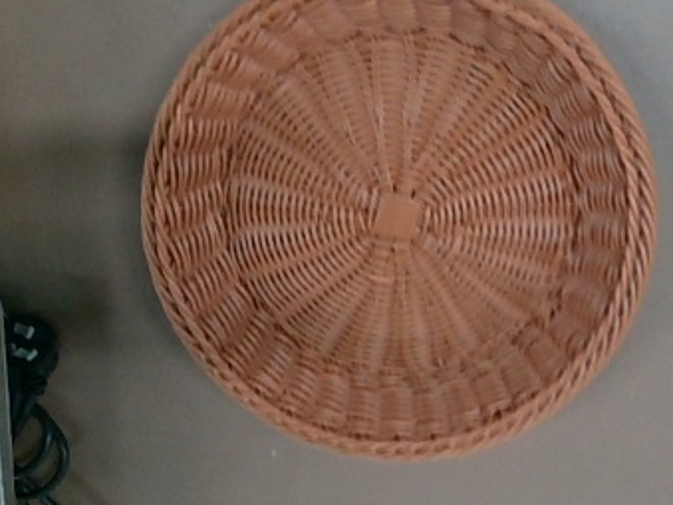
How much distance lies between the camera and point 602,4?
0.442m

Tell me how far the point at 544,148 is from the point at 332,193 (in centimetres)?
13.1

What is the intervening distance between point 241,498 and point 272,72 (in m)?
0.309

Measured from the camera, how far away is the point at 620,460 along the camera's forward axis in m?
0.520

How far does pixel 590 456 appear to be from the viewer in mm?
522

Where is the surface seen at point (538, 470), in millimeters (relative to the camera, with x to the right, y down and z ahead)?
(144, 155, 530)

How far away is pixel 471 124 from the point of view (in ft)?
1.499

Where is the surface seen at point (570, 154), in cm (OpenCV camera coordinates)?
(13.9, -5.8, 45.0)

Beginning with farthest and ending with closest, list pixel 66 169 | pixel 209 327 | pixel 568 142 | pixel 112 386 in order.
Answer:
pixel 112 386, pixel 66 169, pixel 209 327, pixel 568 142

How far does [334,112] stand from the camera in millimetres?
467

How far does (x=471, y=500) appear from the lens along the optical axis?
0.544m

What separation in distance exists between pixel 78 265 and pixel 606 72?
0.357 meters

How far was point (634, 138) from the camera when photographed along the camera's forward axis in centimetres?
40.5

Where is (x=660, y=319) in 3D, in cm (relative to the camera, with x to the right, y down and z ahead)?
(21.3, 4.4, 48.8)

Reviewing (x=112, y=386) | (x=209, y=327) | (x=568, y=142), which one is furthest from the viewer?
(x=112, y=386)

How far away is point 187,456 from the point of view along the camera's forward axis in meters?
0.565

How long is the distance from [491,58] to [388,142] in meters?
0.077

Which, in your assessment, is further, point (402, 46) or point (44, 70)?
point (44, 70)

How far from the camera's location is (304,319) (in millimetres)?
506

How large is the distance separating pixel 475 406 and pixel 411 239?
113mm

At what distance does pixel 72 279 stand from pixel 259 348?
140mm

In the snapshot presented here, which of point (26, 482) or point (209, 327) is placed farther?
point (26, 482)
